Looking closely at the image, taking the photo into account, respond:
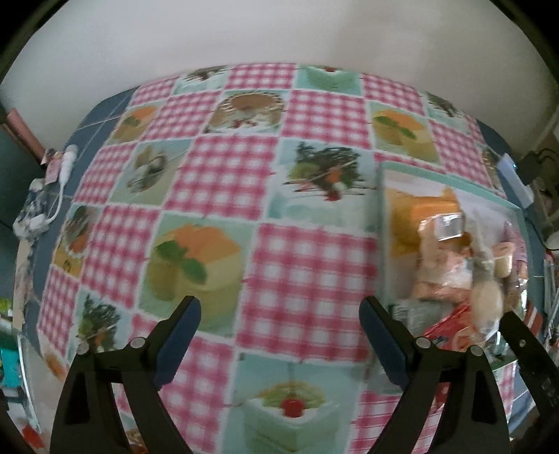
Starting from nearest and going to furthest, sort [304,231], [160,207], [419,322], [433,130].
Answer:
[419,322], [304,231], [160,207], [433,130]

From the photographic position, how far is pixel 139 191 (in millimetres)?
247

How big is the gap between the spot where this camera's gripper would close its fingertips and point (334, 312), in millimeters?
80

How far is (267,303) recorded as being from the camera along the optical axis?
0.190 m

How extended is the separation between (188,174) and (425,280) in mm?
282

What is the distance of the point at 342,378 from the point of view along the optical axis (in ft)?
0.524

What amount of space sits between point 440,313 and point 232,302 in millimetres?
195

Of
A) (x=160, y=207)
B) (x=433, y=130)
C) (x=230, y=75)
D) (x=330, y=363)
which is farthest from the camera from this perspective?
(x=230, y=75)

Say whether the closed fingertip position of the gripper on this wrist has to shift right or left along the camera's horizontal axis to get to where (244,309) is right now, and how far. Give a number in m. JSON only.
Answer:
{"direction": "left", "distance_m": 0.031}

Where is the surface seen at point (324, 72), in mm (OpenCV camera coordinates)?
(83, -307, 297)

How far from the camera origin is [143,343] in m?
0.065

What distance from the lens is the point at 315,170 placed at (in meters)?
0.239

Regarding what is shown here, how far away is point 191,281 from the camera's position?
0.200 m

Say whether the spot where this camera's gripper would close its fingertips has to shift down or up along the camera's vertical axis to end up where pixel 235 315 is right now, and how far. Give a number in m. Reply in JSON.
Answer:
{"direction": "down", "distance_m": 0.035}

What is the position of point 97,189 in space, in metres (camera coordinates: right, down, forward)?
(-0.308, -0.087, 0.260)

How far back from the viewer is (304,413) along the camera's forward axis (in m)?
0.147

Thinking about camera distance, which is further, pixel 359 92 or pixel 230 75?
pixel 230 75

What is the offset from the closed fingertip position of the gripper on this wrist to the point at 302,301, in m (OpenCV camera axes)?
(0.022, 0.021, 0.058)

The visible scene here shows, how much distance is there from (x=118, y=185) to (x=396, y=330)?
366mm

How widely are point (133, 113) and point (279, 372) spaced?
1.729 ft

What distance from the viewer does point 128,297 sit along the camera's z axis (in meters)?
0.196

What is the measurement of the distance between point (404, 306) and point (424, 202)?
0.318 feet

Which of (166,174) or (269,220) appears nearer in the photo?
(269,220)

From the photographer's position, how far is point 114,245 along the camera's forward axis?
0.720ft

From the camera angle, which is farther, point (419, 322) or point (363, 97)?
point (363, 97)

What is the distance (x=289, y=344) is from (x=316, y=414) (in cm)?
7.6

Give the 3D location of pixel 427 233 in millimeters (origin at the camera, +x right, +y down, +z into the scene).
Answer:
(124, -6, 148)
